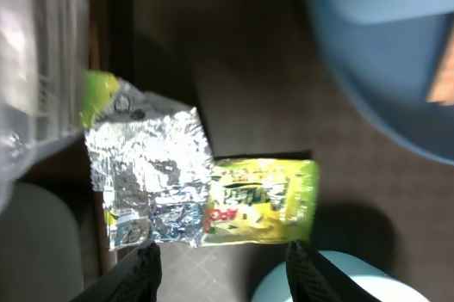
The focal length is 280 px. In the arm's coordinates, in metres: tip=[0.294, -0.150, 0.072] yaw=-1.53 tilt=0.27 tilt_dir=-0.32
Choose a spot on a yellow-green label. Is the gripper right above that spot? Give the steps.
Yellow-green label: at (262, 200)
Going straight down, the gripper lands at: (207, 186)
Gap right in the picture ≈ 0.034 m
Gap up in the picture ≈ -0.009 m
Picture right, in the arm's axes = (cos(yaw), sin(yaw)) = (cos(-1.53), sin(-1.53)) = (0.041, -0.999)
Picture up, in the arm's axes = (-sin(yaw), cos(yaw)) = (0.999, 0.041)
Move = gap right × picture right + gap up × picture up = 0.034 × (0.041, -0.999) + (-0.009) × (0.999, 0.041) = (-0.008, -0.034) m
Goal = tip + move = (0.294, -0.150) + (-0.008, -0.034) = (0.286, -0.184) m
Length of the move = √((-0.008)² + (-0.034)²) = 0.035 m
Lined up (within 0.02 m)? 0.035 ≥ 0.02, so no
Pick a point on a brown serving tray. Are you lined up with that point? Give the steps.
Brown serving tray: at (275, 112)
Going straight down, the gripper lands at: (207, 186)
Gap right in the picture ≈ 0.041 m
Gap up in the picture ≈ 0.043 m
Picture right, in the arm's axes = (cos(yaw), sin(yaw)) = (cos(-1.53), sin(-1.53)) = (0.041, -0.999)
Picture up, in the arm's axes = (-sin(yaw), cos(yaw)) = (0.999, 0.041)
Move = gap right × picture right + gap up × picture up = 0.041 × (0.041, -0.999) + 0.043 × (0.999, 0.041) = (0.045, -0.039) m
Goal = tip + move = (0.294, -0.150) + (0.045, -0.039) = (0.339, -0.189) m
Length of the move = √(0.045² + (-0.039)²) = 0.060 m
Lined up (within 0.02 m)? 0.060 ≥ 0.02, so no
